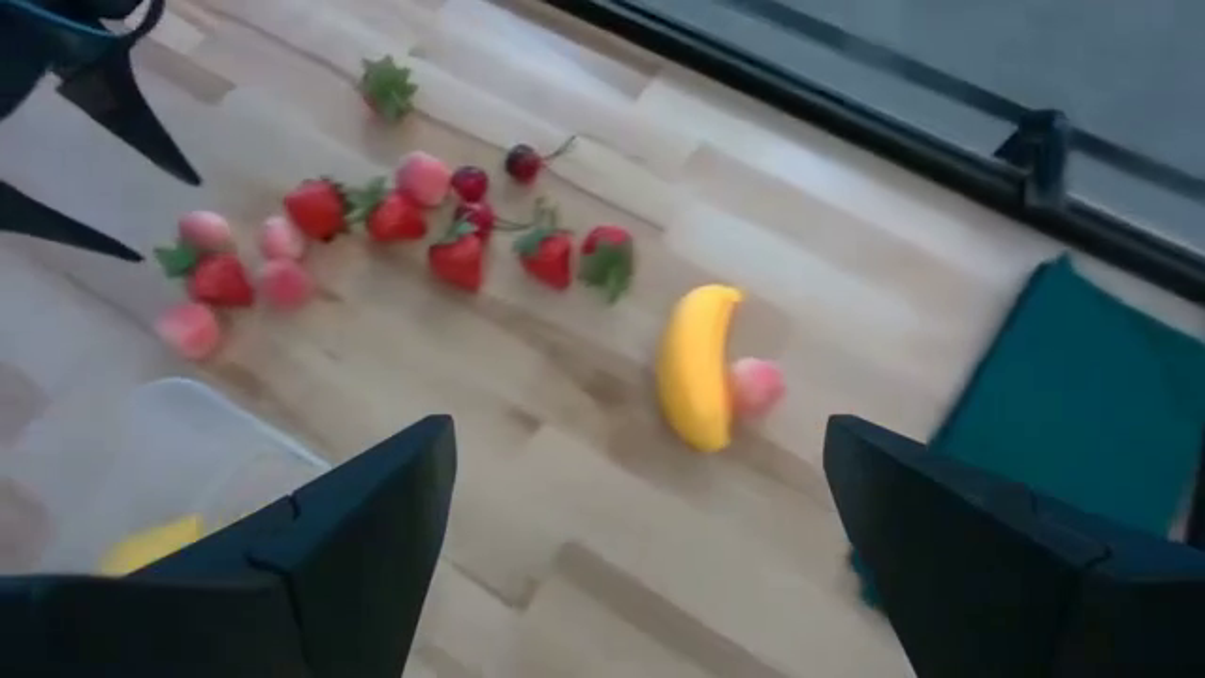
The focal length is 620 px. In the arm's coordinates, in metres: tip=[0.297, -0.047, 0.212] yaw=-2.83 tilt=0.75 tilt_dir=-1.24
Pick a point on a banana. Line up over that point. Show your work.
Banana: at (697, 364)
Going straight down, the gripper lands at: (627, 538)
Error right in the picture ≈ 0.037 m
Error up in the picture ≈ 0.085 m
Picture right, in the arm's axes = (cos(yaw), sin(yaw)) = (cos(-2.83), sin(-2.83)) = (-0.952, -0.307)
Picture up, in the arm's axes = (-sin(yaw), cos(yaw)) = (0.307, -0.952)
Move = error right · picture right + error up · picture up = 0.037 · (-0.952, -0.307) + 0.085 · (0.307, -0.952) = (-0.009, -0.092) m
Target = tip + move = (0.297, -0.047) + (-0.009, -0.092) = (0.288, -0.139) m
Distance to move = √((-0.009)² + (-0.092)²) = 0.092 m
Lined up before the move (within 0.02 m)? 0.092 ≥ 0.02, so no
